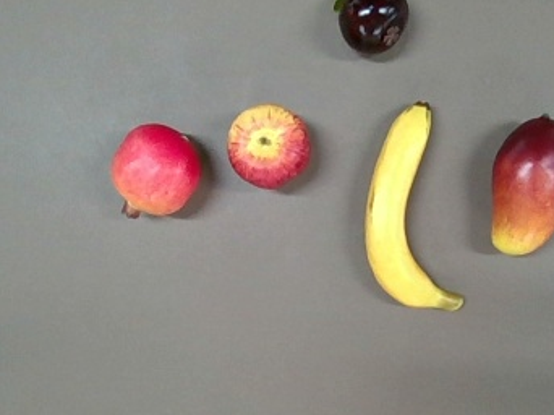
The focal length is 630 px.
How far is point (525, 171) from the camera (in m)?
0.53
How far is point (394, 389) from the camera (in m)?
0.62
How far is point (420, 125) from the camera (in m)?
0.55
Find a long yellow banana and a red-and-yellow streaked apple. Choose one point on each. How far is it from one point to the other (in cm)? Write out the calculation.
Long yellow banana: pixel (396, 208), depth: about 55.9 cm
Red-and-yellow streaked apple: pixel (269, 146), depth: about 53.0 cm
Offset across the image: about 11.9 cm
Depth offset = 55.9 - 53.0 = 2.9 cm
Straight-line distance = sqrt(offset across the image^2 + depth offset^2) = sqrt(11.9^2 + 2.9^2) = 12.2 cm
